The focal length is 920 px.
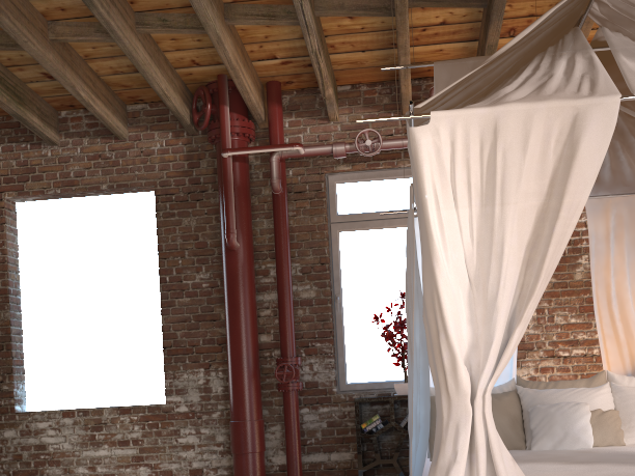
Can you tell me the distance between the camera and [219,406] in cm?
738

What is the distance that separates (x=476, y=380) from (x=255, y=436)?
3537 millimetres

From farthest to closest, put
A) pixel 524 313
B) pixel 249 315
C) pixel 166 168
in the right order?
1. pixel 166 168
2. pixel 249 315
3. pixel 524 313

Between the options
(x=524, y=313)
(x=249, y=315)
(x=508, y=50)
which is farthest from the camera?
(x=249, y=315)

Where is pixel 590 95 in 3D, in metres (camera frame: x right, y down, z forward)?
(1.13, -0.58, 3.89)

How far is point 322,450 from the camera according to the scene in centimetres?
724

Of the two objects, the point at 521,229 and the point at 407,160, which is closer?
the point at 521,229

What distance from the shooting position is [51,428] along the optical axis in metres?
7.51

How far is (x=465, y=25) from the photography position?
6.66 meters

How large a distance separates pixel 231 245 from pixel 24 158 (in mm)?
2081

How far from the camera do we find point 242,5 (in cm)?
618

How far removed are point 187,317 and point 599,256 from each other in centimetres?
333

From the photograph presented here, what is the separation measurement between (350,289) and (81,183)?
2.42 m

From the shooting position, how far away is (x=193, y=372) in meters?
7.45

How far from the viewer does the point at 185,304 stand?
7543mm

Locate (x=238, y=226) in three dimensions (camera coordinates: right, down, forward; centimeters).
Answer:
(-62, -8, 727)

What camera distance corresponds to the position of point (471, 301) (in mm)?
3883

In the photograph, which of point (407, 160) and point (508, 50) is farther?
point (407, 160)

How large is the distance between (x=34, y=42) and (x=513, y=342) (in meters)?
3.81

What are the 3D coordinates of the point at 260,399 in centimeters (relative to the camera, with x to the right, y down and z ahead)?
(-44, 127, 715)

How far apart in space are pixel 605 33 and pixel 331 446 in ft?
13.1

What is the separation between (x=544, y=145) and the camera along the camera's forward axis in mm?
3886

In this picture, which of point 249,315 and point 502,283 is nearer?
point 502,283
